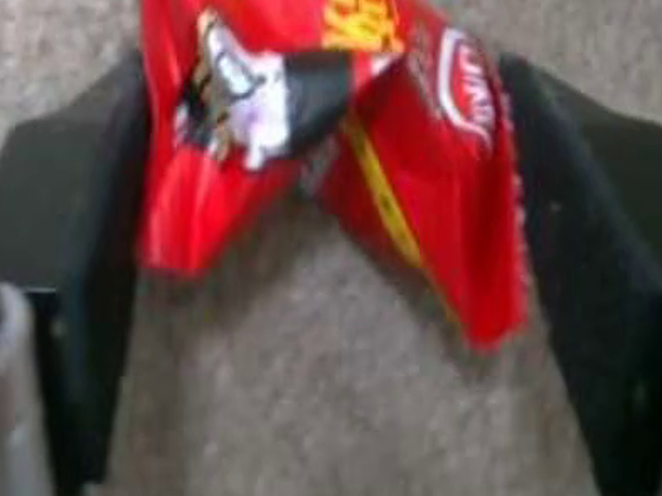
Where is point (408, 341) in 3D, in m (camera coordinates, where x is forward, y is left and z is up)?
(0.133, -0.012, -0.011)

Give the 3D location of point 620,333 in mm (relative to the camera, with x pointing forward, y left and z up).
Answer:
(94, -31, -7)

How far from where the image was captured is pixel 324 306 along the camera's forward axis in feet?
0.429

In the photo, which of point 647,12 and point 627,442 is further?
point 647,12

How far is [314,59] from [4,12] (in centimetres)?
5.4

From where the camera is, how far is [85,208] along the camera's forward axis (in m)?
0.090

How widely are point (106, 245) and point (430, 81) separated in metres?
0.049

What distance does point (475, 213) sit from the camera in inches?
4.76

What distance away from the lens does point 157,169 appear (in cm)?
11.3

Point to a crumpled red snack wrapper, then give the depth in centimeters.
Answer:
(292, 68), 11.0 centimeters

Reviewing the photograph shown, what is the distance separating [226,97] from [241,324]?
0.031 metres

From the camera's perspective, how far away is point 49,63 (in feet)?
0.417

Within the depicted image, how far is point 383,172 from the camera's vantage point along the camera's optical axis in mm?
121

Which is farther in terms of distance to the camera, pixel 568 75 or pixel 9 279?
pixel 568 75

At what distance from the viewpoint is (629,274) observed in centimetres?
9.1

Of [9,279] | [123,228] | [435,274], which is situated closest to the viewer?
[9,279]

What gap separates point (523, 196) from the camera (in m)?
0.121

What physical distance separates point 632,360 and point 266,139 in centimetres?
4.8
